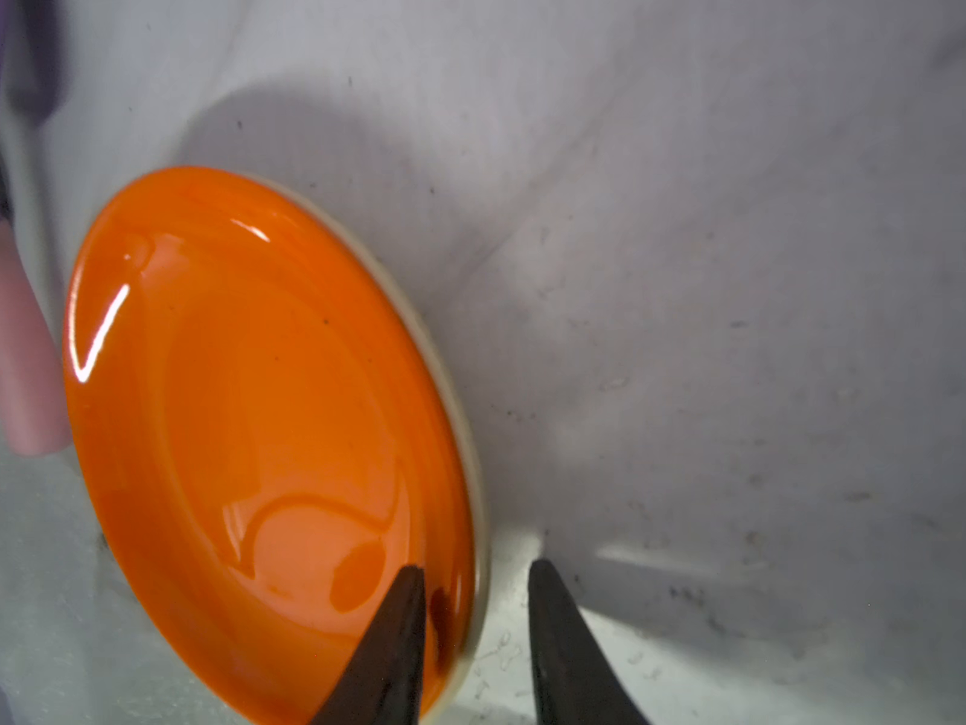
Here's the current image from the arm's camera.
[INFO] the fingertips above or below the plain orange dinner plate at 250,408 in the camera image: below
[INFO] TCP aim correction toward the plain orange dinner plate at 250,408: 0.067 m left, 0.021 m up
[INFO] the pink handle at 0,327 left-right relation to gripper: left
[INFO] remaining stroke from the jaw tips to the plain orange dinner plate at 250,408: 0.038 m
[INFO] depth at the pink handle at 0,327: 0.176 m
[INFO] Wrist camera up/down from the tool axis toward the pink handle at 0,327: up
